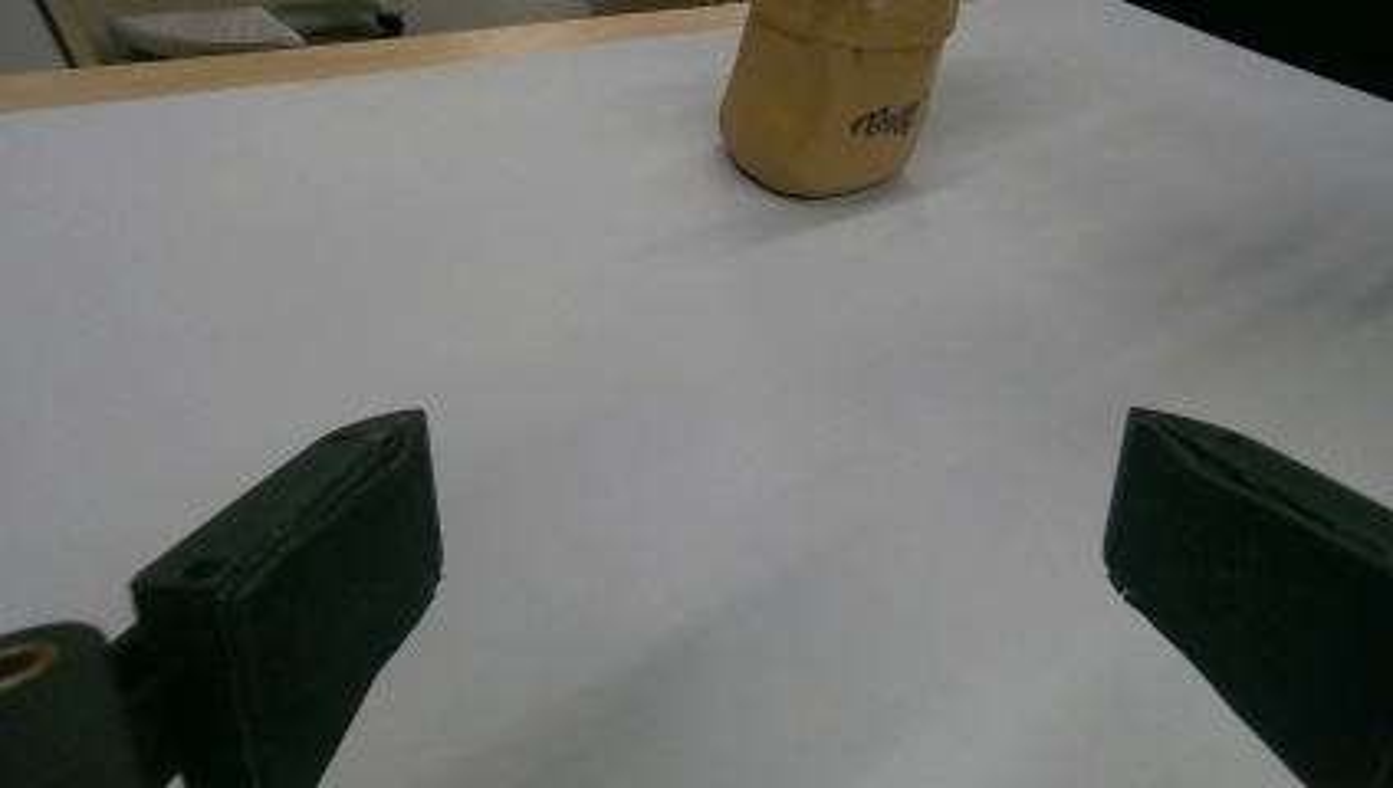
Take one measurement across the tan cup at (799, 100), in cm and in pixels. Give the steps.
Actual size ≈ 8.0 cm
Endpoints: (724, 100), (928, 100)
Size in pixels = 928 - 724 = 204 px
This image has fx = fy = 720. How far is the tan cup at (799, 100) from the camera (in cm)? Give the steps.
Distance from the camera = focal length * actual size / size in pixels = 720 * 8.0 / 204 = 28.2 cm
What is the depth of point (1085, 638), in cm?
16.1
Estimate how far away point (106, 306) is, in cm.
20.4
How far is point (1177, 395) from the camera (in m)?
0.227
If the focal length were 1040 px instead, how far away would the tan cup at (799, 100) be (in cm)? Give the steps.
Distance from the camera = focal length * actual size / size in pixels = 1040 * 8.0 / 204 = 40.8 cm
